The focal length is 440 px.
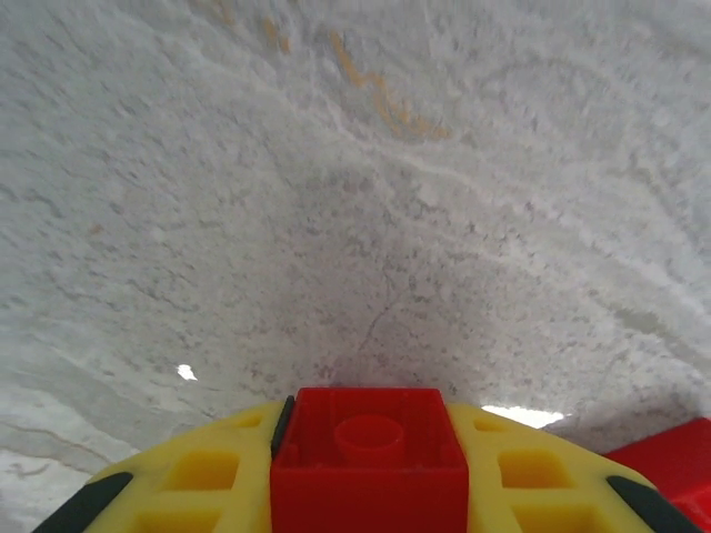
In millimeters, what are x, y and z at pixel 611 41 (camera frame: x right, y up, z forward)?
(55, 49, 94)

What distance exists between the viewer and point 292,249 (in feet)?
0.32

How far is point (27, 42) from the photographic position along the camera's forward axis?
9.2 cm

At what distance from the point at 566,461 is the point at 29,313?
11.4cm

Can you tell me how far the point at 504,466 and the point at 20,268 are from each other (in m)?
0.11

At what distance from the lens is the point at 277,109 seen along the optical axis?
0.311ft

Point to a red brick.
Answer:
(369, 455)

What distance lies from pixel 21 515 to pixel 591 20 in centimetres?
17.6

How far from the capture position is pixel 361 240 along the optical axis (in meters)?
0.10

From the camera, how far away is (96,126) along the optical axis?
94mm

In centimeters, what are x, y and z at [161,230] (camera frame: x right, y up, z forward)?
(-4.5, 0.8, 9.8)

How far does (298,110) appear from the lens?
0.10 metres

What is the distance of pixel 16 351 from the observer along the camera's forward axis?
0.329 feet

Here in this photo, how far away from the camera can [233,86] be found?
9.4 centimetres

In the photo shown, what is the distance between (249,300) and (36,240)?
5.0 cm
